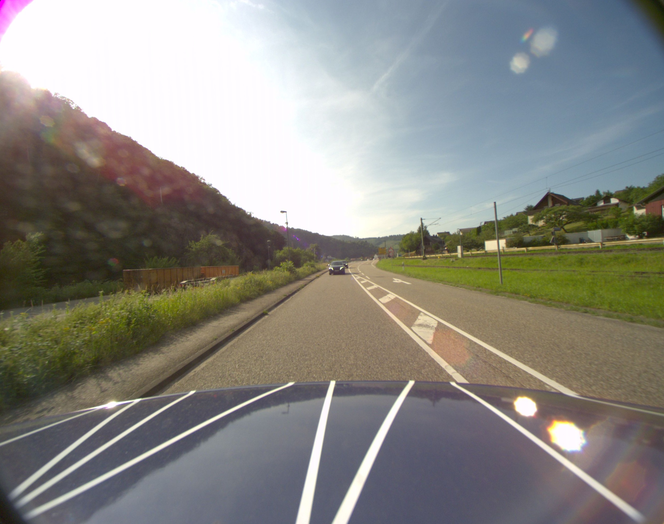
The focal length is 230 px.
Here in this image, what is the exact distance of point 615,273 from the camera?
35.4ft

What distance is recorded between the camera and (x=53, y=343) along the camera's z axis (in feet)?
11.3

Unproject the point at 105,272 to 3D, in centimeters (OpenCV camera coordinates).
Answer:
(-7080, 259, 7241)

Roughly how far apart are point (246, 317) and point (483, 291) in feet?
31.8

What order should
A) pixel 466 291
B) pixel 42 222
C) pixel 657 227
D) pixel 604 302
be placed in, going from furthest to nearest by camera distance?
pixel 42 222, pixel 657 227, pixel 466 291, pixel 604 302

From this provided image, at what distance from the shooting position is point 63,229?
212 feet

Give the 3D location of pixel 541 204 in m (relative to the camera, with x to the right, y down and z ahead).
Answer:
(65.36, -18.83, 73.03)

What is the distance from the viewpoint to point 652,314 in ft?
17.1

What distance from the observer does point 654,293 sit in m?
6.82

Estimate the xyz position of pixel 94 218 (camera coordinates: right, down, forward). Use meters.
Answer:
(-77.34, -15.05, 75.66)

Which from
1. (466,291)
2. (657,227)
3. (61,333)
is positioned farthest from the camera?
(657,227)

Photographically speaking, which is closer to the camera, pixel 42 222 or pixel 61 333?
pixel 61 333

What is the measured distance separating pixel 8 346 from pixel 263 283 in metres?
9.25

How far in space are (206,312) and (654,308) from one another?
38.2 ft

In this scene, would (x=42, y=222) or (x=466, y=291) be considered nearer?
(x=466, y=291)

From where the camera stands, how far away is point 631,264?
12.3 metres

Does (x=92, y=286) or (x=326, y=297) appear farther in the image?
(x=92, y=286)

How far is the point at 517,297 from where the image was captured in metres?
8.25

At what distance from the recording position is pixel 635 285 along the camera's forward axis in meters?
7.47

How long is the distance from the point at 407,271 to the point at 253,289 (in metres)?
18.2

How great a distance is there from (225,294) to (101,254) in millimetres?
89497

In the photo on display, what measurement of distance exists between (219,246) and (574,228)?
7346 centimetres

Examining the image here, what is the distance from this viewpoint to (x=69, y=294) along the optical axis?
18.9m
